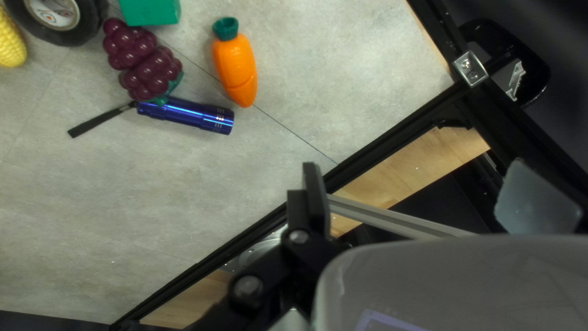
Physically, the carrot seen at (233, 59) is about 8 cm in length.
